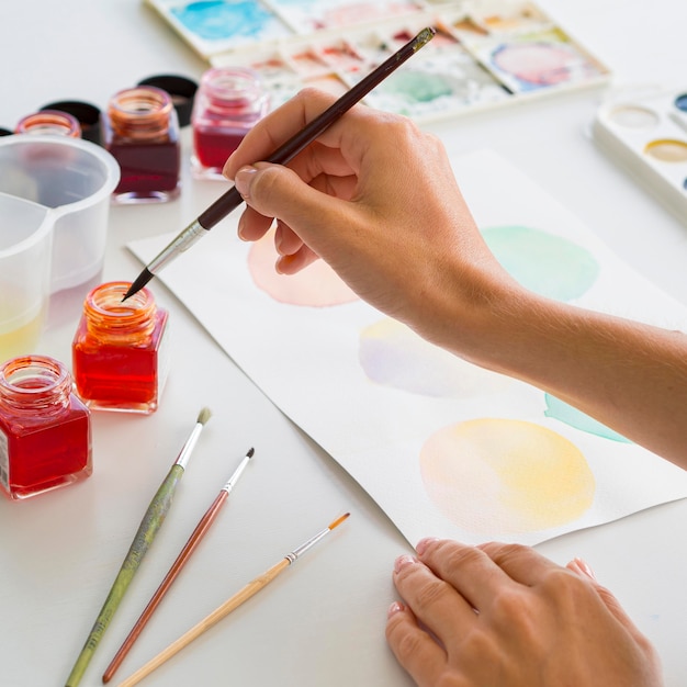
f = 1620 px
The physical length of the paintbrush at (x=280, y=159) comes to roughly 181 millimetres.
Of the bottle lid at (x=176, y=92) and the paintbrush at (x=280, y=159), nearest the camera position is the paintbrush.
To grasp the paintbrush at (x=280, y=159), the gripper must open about 7 millimetres.
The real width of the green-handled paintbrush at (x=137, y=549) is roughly 6 millimetres.
